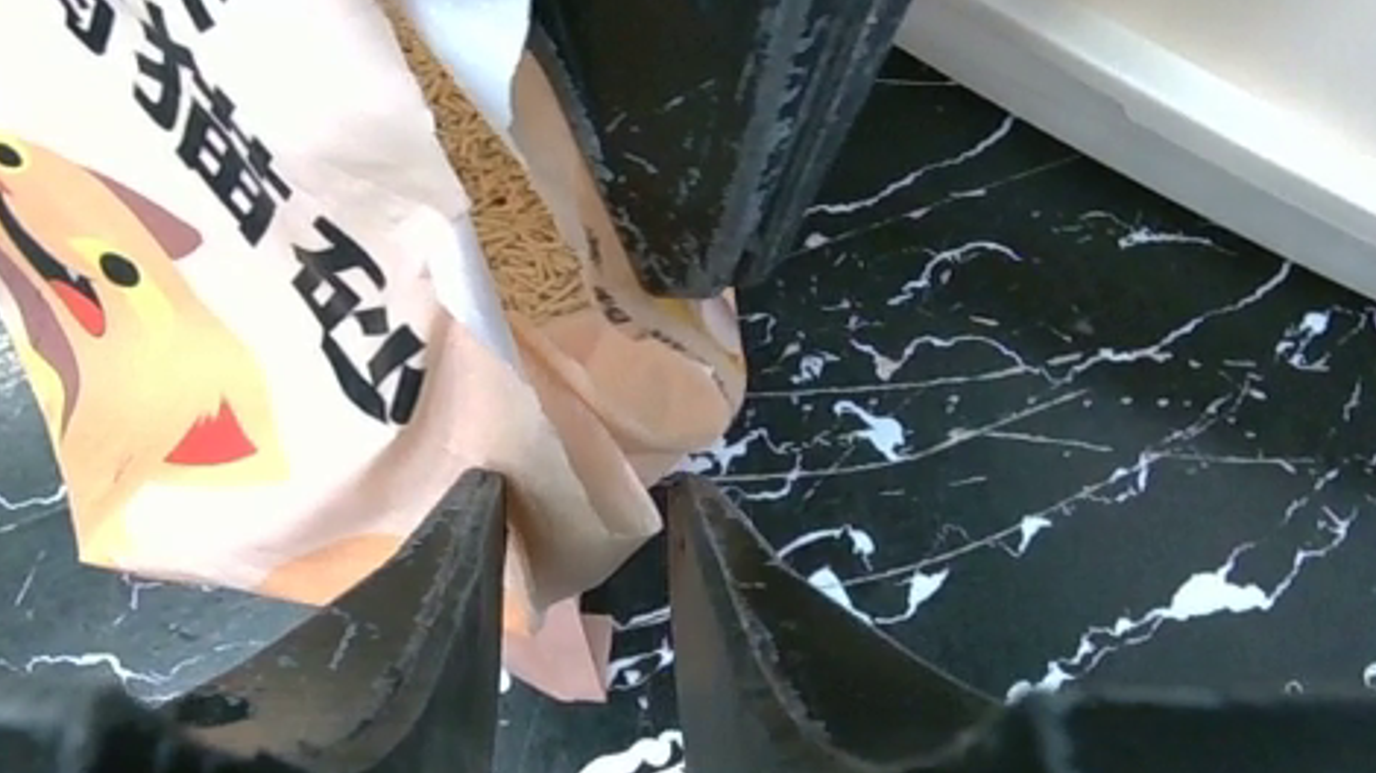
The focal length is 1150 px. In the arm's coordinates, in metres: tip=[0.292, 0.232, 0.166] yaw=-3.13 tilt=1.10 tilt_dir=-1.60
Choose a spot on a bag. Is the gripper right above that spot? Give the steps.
Bag: pixel (259, 171)
Spot straight below the gripper: (592, 507)
Error right in the picture ≈ -0.041 m
Error up in the picture ≈ 0.037 m
Picture right, in the arm's axes = (cos(yaw), sin(yaw)) = (cos(-3.13), sin(-3.13)) = (-1.000, -0.012)
Picture up, in the arm's axes = (-sin(yaw), cos(yaw)) = (0.012, -1.000)
Move = error right * picture right + error up * picture up = -0.041 * (-1.000, -0.012) + 0.037 * (0.012, -1.000) = (0.041, -0.037) m
Goal = tip + move = (0.292, 0.232) + (0.041, -0.037) = (0.333, 0.195) m
Distance to move = sqrt(0.041^2 + (-0.037)^2) = 0.055 m
Lined up (within 0.02 m)? 0.055 >= 0.02, so no
